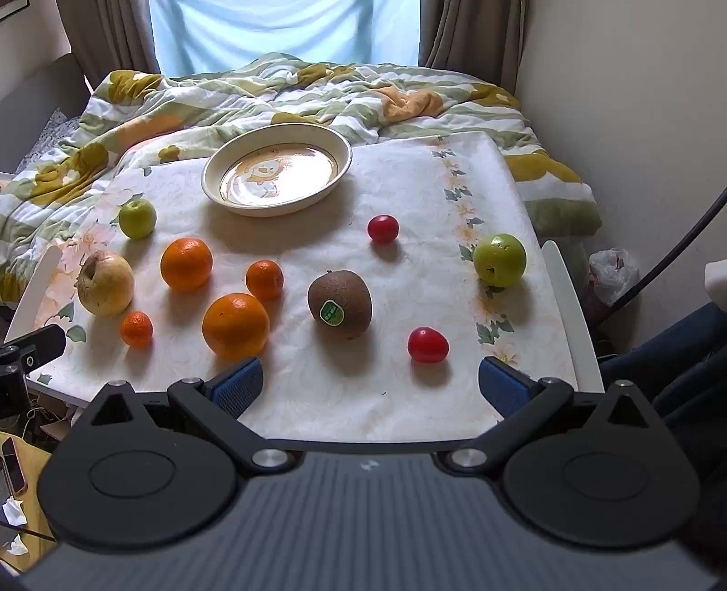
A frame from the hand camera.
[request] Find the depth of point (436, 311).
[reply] 0.315 meters
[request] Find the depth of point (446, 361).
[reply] 0.284 meters
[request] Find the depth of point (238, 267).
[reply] 0.343 meters
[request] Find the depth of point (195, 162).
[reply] 0.473 meters
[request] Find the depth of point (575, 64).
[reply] 0.762 meters
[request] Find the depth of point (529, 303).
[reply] 0.312 meters
